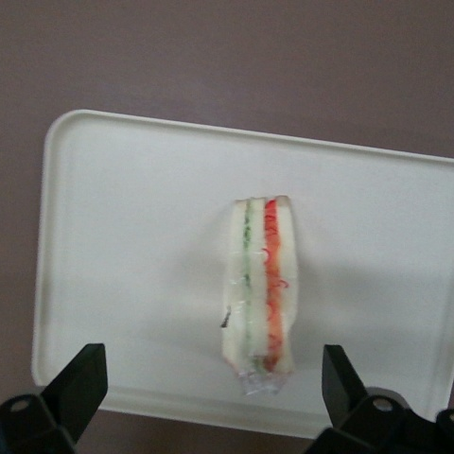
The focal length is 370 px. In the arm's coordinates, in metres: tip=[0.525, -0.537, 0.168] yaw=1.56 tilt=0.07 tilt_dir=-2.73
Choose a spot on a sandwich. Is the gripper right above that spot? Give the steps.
Sandwich: at (261, 284)
Where the gripper would land: (231, 288)
Error right in the image: about 0.022 m
Error up in the image: about 0.004 m
Image right, in the arm's axes = (cos(yaw), sin(yaw)) = (cos(1.56), sin(1.56)) = (0.011, 1.000)
Image up, in the arm's axes = (-sin(yaw), cos(yaw)) = (-1.000, 0.011)
Move = error right * image right + error up * image up = 0.022 * (0.011, 1.000) + 0.004 * (-1.000, 0.011) = (-0.004, 0.022) m
Target = tip + move = (0.525, -0.537) + (-0.004, 0.022) = (0.521, -0.515) m
Length of the move = sqrt((-0.004)^2 + 0.022^2) = 0.022 m
Lined up (within 0.02 m)? 0.022 >= 0.02, so no
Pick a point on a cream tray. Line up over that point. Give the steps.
Cream tray: at (128, 217)
Where the gripper would land: (231, 288)
Error right in the image: about -0.093 m
Error up in the image: about 0.050 m
Image right, in the arm's axes = (cos(yaw), sin(yaw)) = (cos(1.56), sin(1.56)) = (0.011, 1.000)
Image up, in the arm's axes = (-sin(yaw), cos(yaw)) = (-1.000, 0.011)
Move = error right * image right + error up * image up = -0.093 * (0.011, 1.000) + 0.050 * (-1.000, 0.011) = (-0.051, -0.092) m
Target = tip + move = (0.525, -0.537) + (-0.051, -0.092) = (0.474, -0.629) m
Length of the move = sqrt((-0.051)^2 + (-0.092)^2) = 0.105 m
Lined up before moving (within 0.02 m)? 0.105 >= 0.02, so no
